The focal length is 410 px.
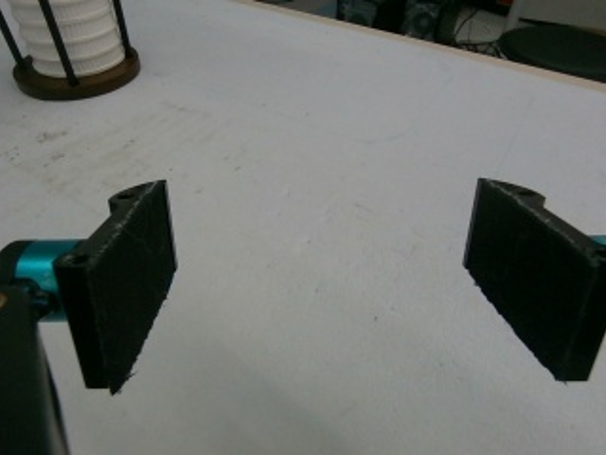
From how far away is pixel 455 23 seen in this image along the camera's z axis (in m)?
1.848

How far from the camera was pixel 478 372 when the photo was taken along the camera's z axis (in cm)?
17.8

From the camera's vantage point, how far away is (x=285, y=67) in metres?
0.390

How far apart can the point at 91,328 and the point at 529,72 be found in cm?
44.1

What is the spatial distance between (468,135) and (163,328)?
0.254 m

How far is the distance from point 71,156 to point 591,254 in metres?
0.301

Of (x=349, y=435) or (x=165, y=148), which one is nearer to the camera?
(x=349, y=435)

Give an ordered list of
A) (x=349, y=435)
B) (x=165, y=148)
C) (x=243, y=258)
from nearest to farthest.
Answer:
(x=349, y=435) < (x=243, y=258) < (x=165, y=148)

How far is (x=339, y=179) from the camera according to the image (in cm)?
26.9

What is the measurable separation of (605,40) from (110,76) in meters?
1.205

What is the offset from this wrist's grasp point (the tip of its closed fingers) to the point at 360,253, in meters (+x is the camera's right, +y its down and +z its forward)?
(0.026, 0.007, 0.111)

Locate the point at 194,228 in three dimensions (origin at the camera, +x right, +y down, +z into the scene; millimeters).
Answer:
(-62, 1, 233)

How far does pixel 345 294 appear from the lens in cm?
20.4

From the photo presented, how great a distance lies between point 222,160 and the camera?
282mm

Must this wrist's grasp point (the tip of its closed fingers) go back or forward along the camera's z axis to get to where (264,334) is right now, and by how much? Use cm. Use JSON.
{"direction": "forward", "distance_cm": 7.4}

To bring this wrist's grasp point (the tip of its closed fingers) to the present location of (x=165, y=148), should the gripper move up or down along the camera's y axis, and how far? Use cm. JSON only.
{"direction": "up", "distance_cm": 6.2}

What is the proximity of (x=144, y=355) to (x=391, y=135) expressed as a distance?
0.226 metres

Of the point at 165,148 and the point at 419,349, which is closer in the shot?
the point at 419,349

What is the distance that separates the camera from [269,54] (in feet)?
1.358

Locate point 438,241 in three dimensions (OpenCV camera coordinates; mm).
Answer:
(75, 8, 232)

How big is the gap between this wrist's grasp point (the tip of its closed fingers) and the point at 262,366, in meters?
0.085

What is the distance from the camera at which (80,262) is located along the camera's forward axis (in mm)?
72

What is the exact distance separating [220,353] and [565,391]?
14.5cm

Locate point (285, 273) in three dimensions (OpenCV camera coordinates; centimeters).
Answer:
(-0.9, 2.4, 21.2)

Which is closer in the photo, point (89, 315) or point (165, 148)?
point (89, 315)

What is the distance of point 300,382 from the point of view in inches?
6.76

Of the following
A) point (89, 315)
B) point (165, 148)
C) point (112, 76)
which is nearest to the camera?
point (89, 315)
